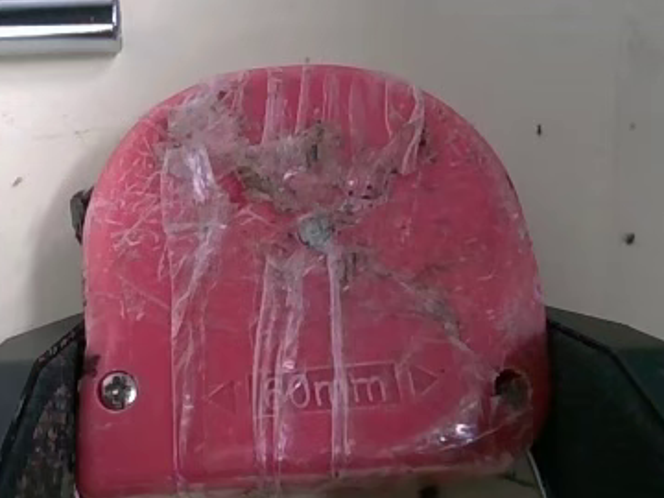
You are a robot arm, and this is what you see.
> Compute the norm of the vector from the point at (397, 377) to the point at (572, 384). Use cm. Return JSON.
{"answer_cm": 2}
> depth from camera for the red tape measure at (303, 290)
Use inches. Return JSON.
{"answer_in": 3}
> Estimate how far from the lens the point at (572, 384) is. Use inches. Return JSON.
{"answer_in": 3}
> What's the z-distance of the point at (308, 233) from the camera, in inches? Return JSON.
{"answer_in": 3}
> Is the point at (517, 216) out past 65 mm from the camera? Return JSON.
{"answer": true}
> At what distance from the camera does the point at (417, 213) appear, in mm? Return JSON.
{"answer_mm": 91}
